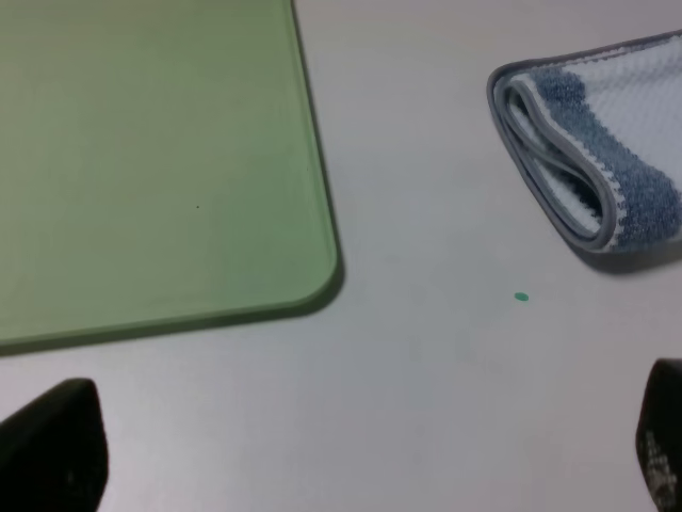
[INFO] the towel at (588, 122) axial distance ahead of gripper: 33 cm
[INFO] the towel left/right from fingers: right 16 cm
